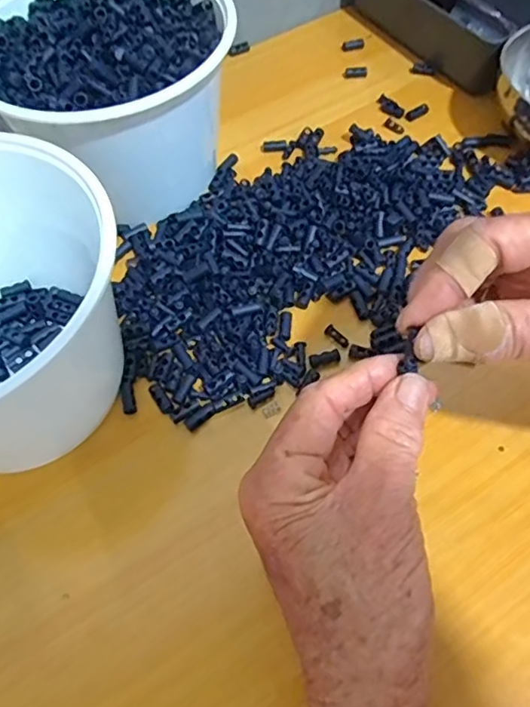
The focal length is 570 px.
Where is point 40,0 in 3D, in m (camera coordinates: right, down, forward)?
(-0.152, -0.238, 0.371)

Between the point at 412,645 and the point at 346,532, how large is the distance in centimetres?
3.9

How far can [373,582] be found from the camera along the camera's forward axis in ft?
0.622

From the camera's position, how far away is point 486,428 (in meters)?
0.321

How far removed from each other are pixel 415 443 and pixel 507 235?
8.6 centimetres

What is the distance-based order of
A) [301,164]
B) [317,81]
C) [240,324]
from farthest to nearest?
[317,81], [301,164], [240,324]

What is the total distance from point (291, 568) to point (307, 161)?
1.018 ft

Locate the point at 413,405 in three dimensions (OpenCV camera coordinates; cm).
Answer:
(5.8, 2.0, 22.6)

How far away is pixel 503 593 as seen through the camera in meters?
0.282

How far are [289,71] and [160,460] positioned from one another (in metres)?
0.355

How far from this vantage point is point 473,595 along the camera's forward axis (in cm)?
28.2

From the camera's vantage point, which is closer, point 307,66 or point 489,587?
point 489,587

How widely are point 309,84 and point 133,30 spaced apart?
174 mm

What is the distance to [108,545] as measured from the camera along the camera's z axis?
0.302 metres

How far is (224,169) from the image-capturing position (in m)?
0.421

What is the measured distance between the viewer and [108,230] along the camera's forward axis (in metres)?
0.258

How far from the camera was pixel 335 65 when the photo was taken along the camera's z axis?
486mm

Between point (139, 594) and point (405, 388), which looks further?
point (139, 594)

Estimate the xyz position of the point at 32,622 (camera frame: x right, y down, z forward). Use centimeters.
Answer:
(-11.3, 13.0, 28.1)

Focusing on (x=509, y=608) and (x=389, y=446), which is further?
(x=509, y=608)

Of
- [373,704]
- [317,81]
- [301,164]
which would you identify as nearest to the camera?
[373,704]

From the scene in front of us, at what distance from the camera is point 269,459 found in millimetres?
217

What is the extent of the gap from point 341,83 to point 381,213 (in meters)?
0.159
